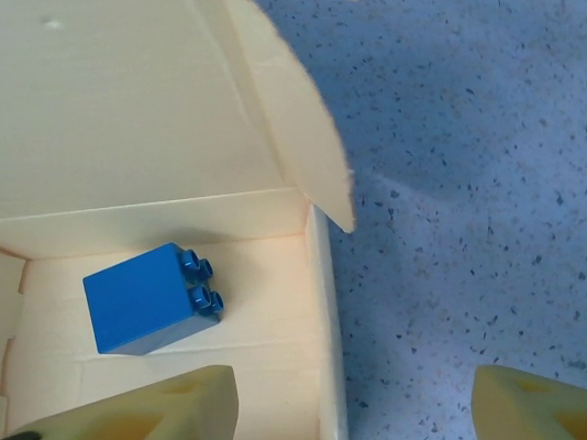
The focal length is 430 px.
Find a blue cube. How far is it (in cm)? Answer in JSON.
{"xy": [152, 299], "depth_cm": 16.7}
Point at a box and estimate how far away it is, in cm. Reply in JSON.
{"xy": [159, 118], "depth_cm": 12.1}
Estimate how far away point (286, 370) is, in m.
0.187
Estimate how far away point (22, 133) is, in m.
0.122
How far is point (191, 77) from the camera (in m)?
0.107
